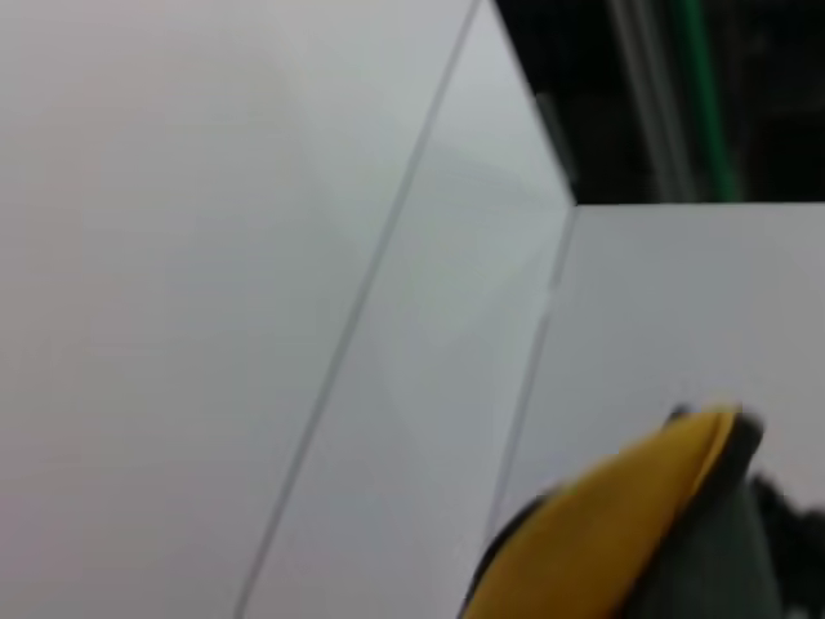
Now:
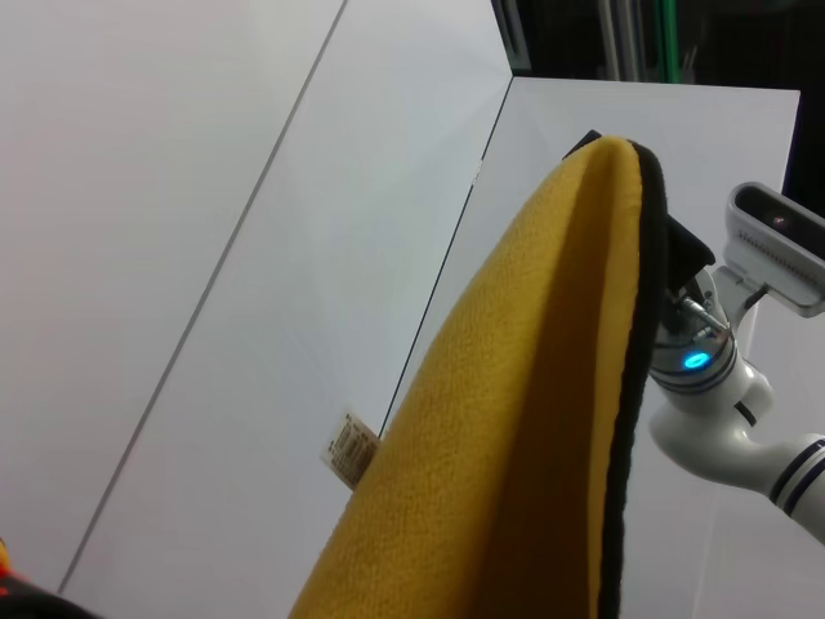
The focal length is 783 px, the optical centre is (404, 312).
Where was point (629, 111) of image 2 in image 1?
[698, 233]
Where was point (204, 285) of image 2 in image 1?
[292, 452]
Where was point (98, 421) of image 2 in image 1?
[193, 609]
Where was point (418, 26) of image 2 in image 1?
[482, 172]
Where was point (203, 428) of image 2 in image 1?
[294, 604]
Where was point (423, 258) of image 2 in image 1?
[501, 395]
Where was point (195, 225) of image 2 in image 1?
[283, 392]
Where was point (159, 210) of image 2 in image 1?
[249, 383]
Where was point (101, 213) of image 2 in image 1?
[195, 393]
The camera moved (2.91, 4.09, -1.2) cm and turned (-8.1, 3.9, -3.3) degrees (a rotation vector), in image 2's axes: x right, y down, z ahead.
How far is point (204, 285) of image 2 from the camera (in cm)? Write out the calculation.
Match in image 1: (292, 452)
Lens distortion: small
Without the rotation = (292, 452) rotated by (8.1, -3.9, 3.3) degrees = (234, 333)
Disparity in y = 333 - 285 = 48 px
Pixels from centre = 333 - 312 = 21 px
Depth = (focal length * move down - pixels from centre * move ahead) / disparity = (783 * 4.09 - 21 * (-1.2)) / 48 = (3202.47 - (-25.2)) / 48 = 3227.67 / 48 = 67.2 cm
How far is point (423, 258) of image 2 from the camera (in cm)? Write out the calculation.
Match in image 1: (501, 395)
Lens distortion: small
Without the rotation = (501, 395) rotated by (8.1, -3.9, 3.3) degrees = (445, 288)
Disparity in y = 288 - 258 = 30 px
Pixels from centre = 288 - 312 = -24 px
Depth = (focal length * move down - pixels from centre * move ahead) / disparity = (783 * 4.09 - (-24) * (-1.2)) / 30 = (3202.47 - 28.8) / 30 = 3173.67 / 30 = 105.8 cm
